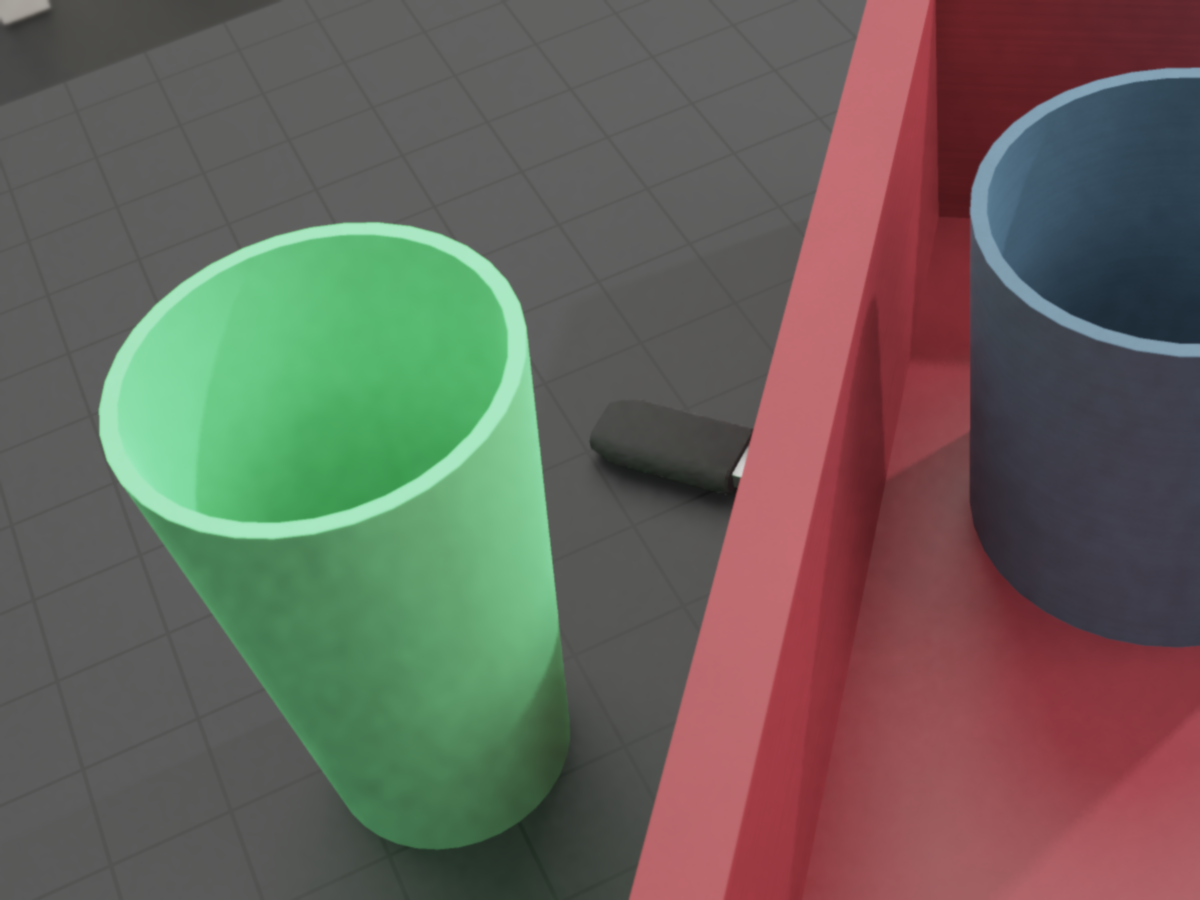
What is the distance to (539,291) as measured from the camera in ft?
1.569

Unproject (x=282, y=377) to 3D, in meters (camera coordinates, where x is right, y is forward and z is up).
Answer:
(-0.059, 0.344, 0.014)

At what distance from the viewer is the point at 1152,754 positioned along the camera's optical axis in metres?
0.359

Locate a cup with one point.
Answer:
[398, 581]

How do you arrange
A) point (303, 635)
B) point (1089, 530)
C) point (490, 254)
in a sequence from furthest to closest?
point (490, 254), point (1089, 530), point (303, 635)

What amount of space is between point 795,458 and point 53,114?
0.327 metres

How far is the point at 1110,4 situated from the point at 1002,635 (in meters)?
0.144

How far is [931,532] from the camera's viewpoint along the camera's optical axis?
0.404m

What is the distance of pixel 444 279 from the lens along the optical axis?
0.326 metres

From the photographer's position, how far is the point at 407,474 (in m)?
0.366

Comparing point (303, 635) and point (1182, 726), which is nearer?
point (303, 635)

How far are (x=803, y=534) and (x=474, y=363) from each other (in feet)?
0.223

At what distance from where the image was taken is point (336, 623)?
302 mm

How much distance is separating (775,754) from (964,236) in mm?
200

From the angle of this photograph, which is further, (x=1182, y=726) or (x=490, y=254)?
(x=490, y=254)

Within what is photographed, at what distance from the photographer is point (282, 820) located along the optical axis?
1.253ft

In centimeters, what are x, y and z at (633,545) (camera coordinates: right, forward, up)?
(0.8, 41.7, -2.2)

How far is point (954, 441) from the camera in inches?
16.53
